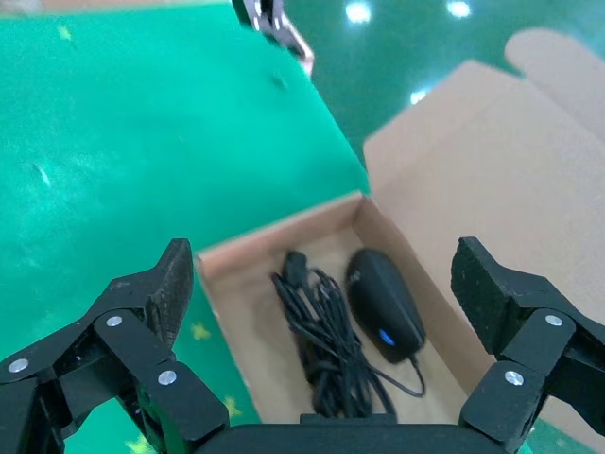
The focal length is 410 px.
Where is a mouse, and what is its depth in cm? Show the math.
Location: (385, 305)
Opposite edges: (356, 253), (408, 358)
Span in pixels = sqrt((408 - 356)^2 + (358 - 253)^2) = 117 px
True span ≈ 10.2 cm
Depth = focal length * true span / span in pixels = 410 * 10.2 / 117 = 35.7 cm
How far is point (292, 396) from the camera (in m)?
0.340
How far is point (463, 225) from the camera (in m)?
0.344
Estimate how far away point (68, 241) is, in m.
0.378
